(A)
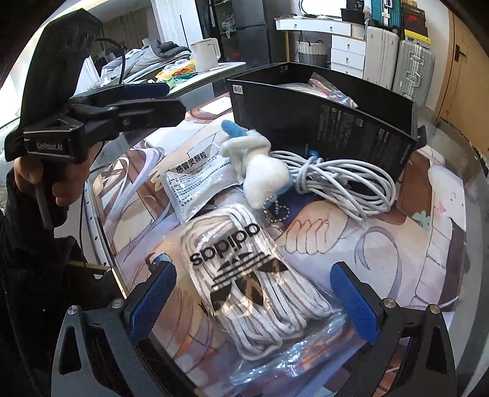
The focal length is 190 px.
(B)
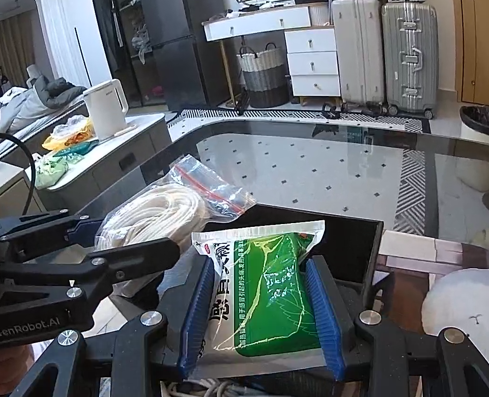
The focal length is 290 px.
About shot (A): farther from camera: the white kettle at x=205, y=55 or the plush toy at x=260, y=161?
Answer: the white kettle
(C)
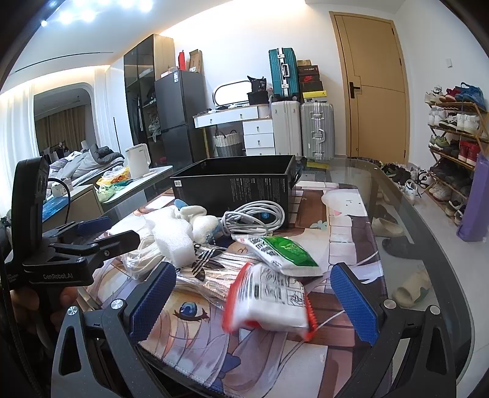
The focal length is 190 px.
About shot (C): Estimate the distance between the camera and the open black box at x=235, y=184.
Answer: approx. 0.234m
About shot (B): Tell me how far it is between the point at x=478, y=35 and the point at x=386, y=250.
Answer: approx. 2.226m
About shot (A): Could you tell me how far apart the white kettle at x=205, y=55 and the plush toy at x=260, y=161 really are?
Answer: approx. 1.138m
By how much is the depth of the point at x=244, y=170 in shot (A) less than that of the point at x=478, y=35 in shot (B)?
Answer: 1.150m
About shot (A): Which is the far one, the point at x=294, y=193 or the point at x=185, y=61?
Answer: the point at x=185, y=61
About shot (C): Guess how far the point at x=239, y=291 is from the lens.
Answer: approx. 0.125m
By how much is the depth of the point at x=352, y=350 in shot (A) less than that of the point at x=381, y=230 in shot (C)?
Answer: 0.133m
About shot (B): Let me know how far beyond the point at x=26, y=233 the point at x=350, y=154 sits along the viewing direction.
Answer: approx. 0.296m
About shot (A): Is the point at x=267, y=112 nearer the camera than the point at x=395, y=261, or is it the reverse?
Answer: the point at x=395, y=261
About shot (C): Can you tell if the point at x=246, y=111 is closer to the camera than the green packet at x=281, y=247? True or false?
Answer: false
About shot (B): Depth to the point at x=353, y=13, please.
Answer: approx. 1.365m
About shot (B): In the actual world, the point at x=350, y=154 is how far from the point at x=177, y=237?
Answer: approx. 0.361m
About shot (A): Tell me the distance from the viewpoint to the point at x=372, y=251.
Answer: approx. 0.118m
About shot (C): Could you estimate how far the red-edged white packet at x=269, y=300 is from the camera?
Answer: approx. 0.114m
